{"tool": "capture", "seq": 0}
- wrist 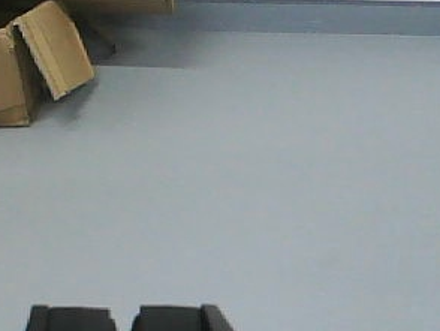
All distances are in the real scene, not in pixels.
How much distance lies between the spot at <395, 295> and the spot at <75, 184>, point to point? It's about 0.69 meters.
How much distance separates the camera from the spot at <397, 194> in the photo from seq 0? Around 1.64 meters.
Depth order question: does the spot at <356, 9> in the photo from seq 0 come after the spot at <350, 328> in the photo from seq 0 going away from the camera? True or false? true
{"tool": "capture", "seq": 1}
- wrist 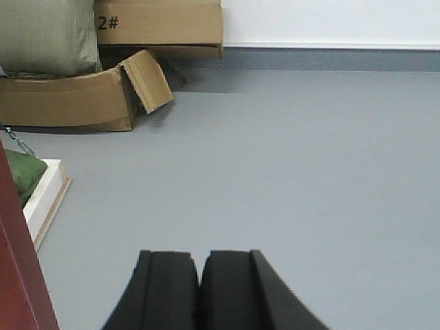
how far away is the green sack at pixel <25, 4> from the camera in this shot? Maybe 1.54 meters.
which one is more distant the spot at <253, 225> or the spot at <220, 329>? The spot at <253, 225> is farther.
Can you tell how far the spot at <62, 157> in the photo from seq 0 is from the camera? 1.68 meters or so.
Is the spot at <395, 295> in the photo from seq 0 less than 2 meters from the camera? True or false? true
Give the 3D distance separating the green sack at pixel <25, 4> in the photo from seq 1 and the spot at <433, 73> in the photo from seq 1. Somewhere around 1.69 meters.
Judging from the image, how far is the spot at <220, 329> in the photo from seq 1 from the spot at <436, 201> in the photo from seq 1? roughly 1.55 meters
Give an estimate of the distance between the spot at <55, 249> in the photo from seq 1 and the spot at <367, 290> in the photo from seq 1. 0.84 meters
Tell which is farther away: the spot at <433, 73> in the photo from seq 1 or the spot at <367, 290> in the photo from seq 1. The spot at <433, 73> in the photo from seq 1 is deeper.
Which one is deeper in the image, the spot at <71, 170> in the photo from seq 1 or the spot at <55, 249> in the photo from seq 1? The spot at <71, 170> in the photo from seq 1 is further away.
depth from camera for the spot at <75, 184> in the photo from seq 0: I'd estimate 1.60 meters.
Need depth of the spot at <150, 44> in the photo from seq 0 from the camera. The depth is 2.15 meters.
